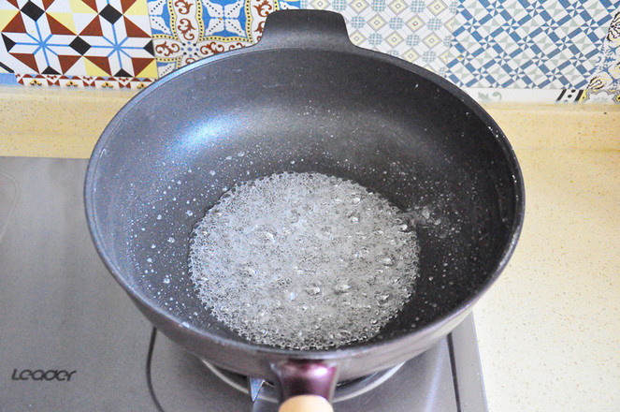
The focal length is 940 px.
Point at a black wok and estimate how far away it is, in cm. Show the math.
Location: (306, 134)
Endpoints: (89, 179), (523, 190)
Span in pixels = √((523 - 89)² + (190 - 179)²) = 434 px
Real span ≈ 35.9 cm
Depth = focal length × real span / span in pixels = 940 × 35.9 / 434 = 77.8 cm
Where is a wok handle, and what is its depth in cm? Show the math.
Location: (305, 31)
Endpoints: (263, 30), (346, 31)
Span in pixels = √((346 - 263)² + (31 - 30)²) = 83 px
Real span ≈ 6.9 cm
Depth = focal length × real span / span in pixels = 940 × 6.9 / 83 = 78.1 cm
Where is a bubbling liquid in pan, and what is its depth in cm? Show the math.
Location: (303, 261)
Endpoints: (189, 257), (415, 265)
Span in pixels = √((415 - 189)² + (265 - 257)²) = 226 px
Real span ≈ 18.4 cm
Depth = focal length × real span / span in pixels = 940 × 18.4 / 226 = 76.5 cm
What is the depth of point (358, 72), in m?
0.792
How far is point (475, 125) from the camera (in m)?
0.737
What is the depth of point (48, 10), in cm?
82.1
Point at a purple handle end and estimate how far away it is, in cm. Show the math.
Location: (305, 378)
Endpoints: (278, 378), (337, 379)
Span in pixels = √((337 - 278)² + (379 - 378)²) = 59 px
Real span ≈ 3.6 cm
Depth = focal length × real span / span in pixels = 940 × 3.6 / 59 = 57.4 cm
